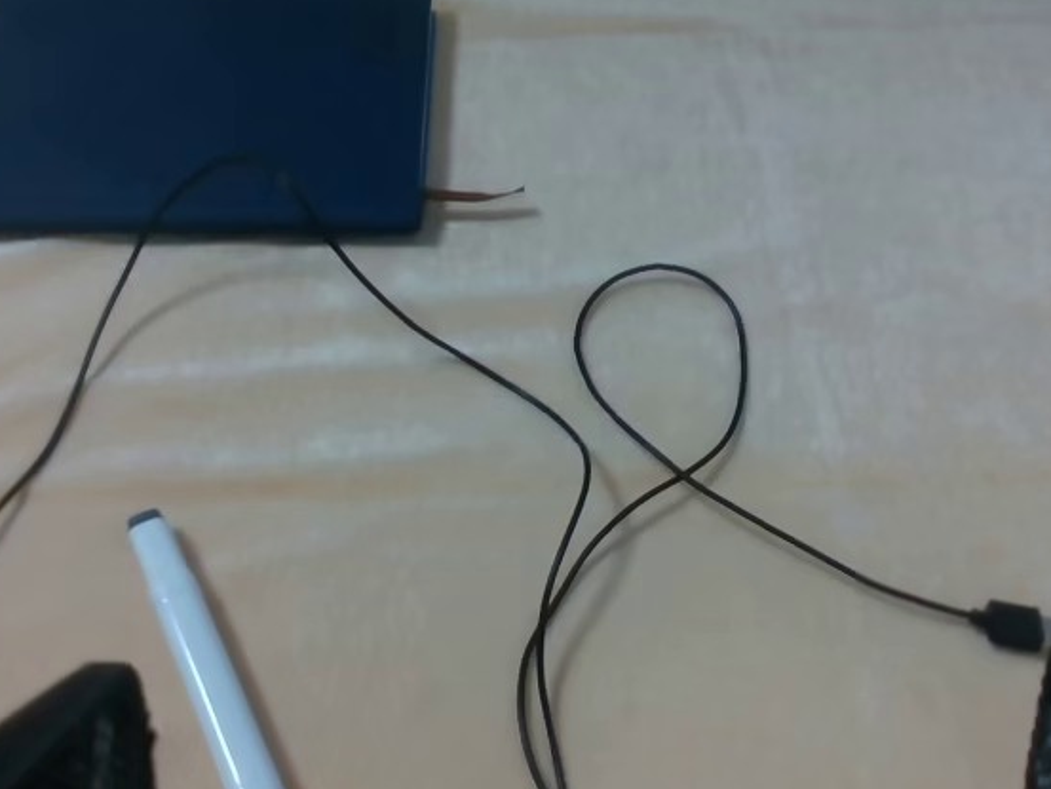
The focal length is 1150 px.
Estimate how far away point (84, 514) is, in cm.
41.7
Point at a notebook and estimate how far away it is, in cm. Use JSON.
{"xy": [192, 101], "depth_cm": 50.8}
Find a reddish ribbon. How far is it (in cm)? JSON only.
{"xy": [477, 196], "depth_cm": 49.6}
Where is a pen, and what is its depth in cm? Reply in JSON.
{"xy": [219, 700], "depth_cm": 37.4}
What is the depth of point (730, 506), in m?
0.42
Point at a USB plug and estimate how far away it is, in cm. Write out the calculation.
Location: (1012, 624)
Endpoints: (1019, 652), (1026, 605)
Size in pixels = √((1026 − 1019)² + (652 − 605)²) = 48 px
Real size ≈ 1.6 cm
Depth = focal length × real size / size in pixels = 1150 × 1.6 / 48 = 38.3 cm
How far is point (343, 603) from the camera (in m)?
0.40
